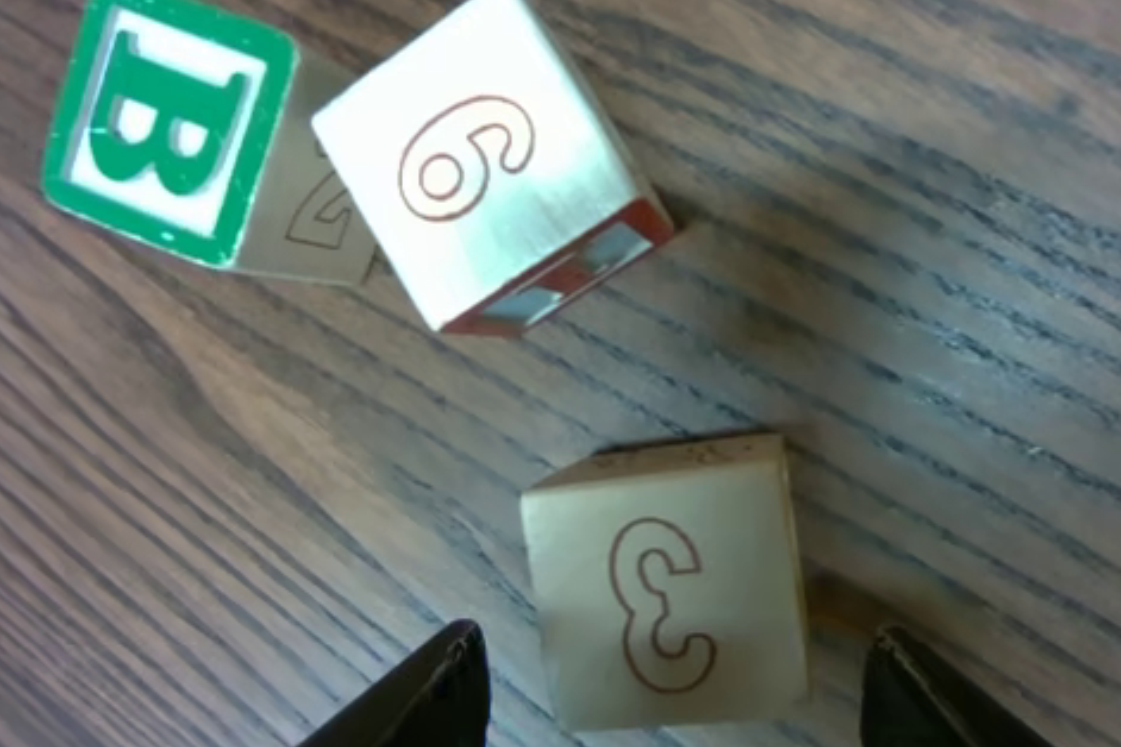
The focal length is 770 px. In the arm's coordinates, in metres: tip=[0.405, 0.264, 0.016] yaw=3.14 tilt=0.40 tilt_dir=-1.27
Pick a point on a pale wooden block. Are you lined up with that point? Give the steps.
Pale wooden block: at (660, 526)
Where the gripper would land: (669, 665)
Gap right in the image ~ 0.000 m
Gap up in the image ~ 0.019 m
Image right, in the arm's axes = (cos(yaw), sin(yaw)) = (cos(3.14), sin(3.14)) = (-1.000, 0.002)
Image up, in the arm's axes = (-sin(yaw), cos(yaw)) = (-0.002, -1.000)
Move = gap right * image right + gap up * image up = 0.000 * (-1.000, 0.002) + 0.019 * (-0.002, -1.000) = (0.000, -0.019) m
New position = tip + move = (0.405, 0.264) + (0.000, -0.019) = (0.405, 0.245) m
Length of the move = sqrt(0.000**2 + (-0.019)**2) = 0.019 m
Lined up (within 0.02 m)? 0.019 < 0.02, so yes
